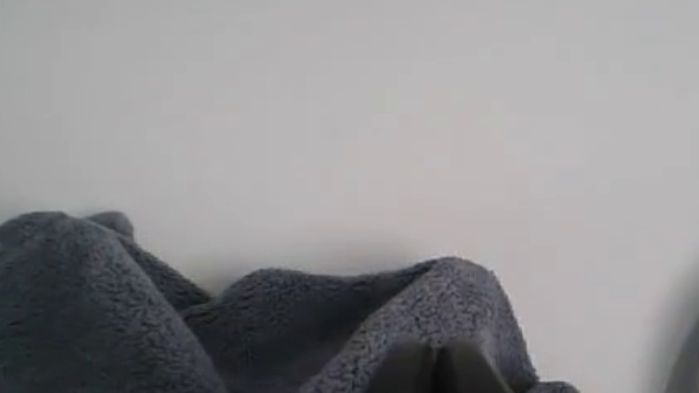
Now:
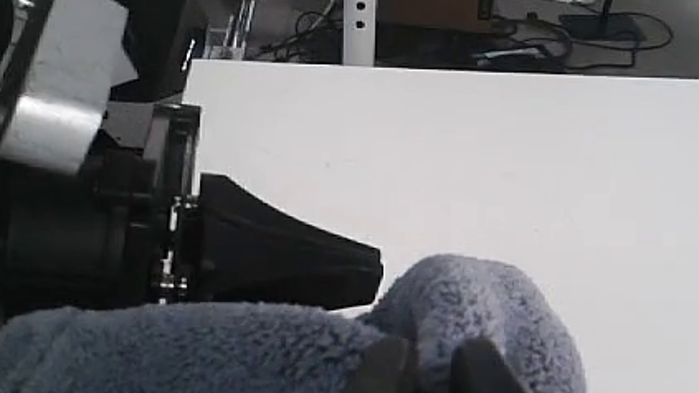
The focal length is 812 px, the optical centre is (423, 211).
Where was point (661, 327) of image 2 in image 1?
out of view
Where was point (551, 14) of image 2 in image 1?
out of view
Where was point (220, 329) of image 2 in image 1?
moved
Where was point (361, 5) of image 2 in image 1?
out of view
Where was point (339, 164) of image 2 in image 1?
out of view
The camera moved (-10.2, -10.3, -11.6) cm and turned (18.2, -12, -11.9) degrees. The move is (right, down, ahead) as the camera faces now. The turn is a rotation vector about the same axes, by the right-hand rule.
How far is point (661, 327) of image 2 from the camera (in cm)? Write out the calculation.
In image 1: out of view, so can't triangulate
Depth ~ 57.2 cm
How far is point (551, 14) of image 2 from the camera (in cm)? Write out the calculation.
In image 1: out of view, so can't triangulate
Depth ~ 247.3 cm
